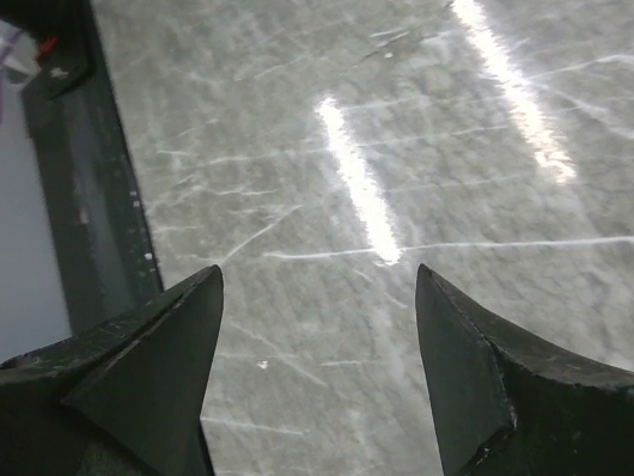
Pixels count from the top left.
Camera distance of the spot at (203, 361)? 13.0 centimeters
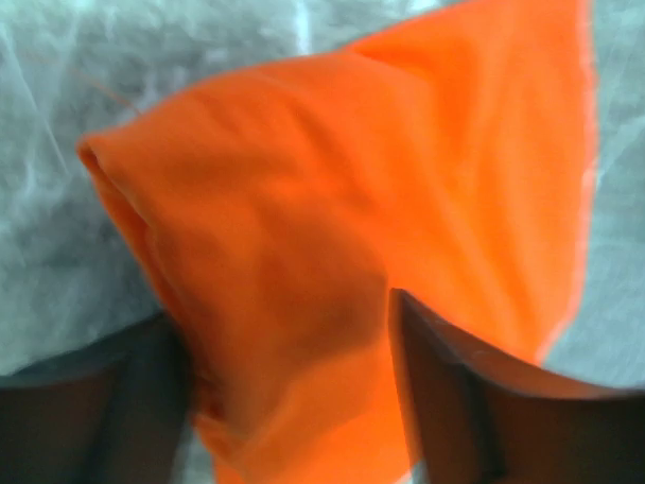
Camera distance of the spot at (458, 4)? 18.2 centimeters
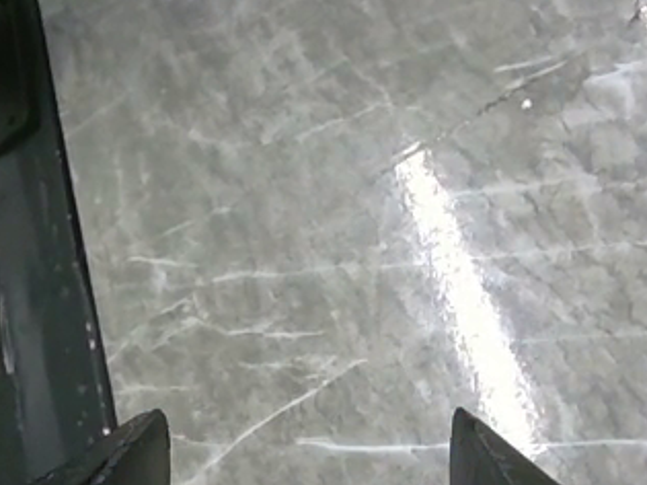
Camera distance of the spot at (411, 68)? 37.8 centimeters
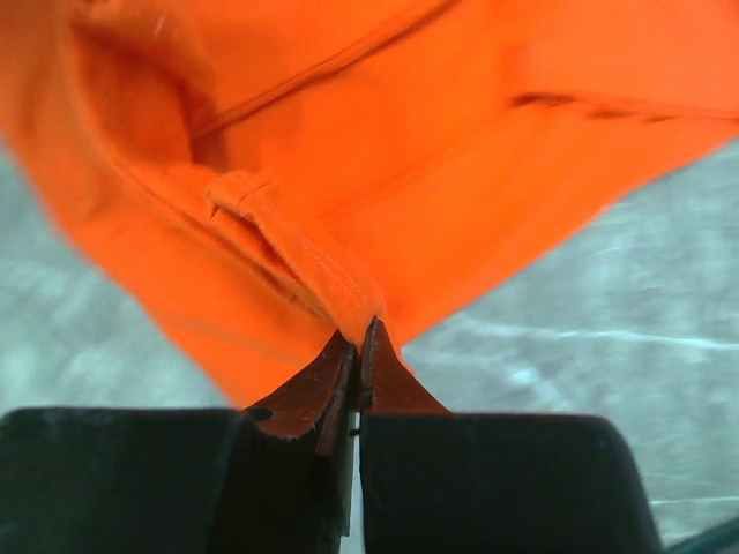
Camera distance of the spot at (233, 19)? 18.9 centimeters
